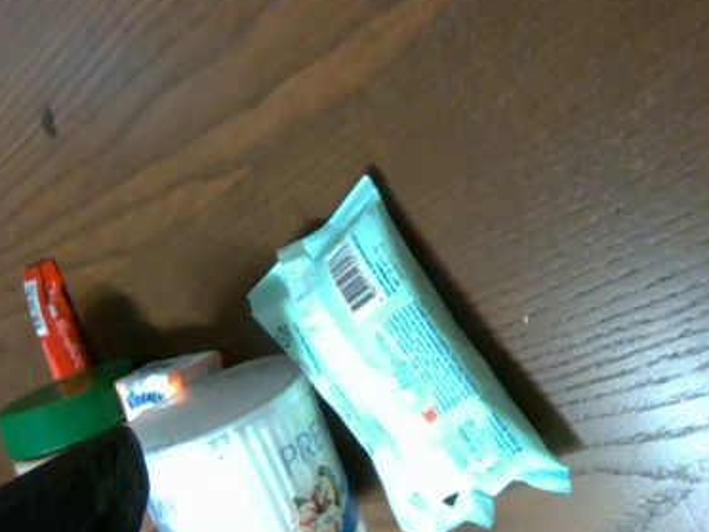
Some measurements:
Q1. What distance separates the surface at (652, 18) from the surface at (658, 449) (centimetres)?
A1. About 14.2 centimetres.

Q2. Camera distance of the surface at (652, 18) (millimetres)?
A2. Maybe 166 millimetres.

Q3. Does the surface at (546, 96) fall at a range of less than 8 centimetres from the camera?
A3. No.

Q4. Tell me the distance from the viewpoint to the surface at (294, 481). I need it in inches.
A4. The camera is 9.6 inches from the surface at (294, 481).

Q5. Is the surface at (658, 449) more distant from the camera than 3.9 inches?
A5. Yes.

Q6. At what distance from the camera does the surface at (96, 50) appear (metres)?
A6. Close to 0.305 metres.

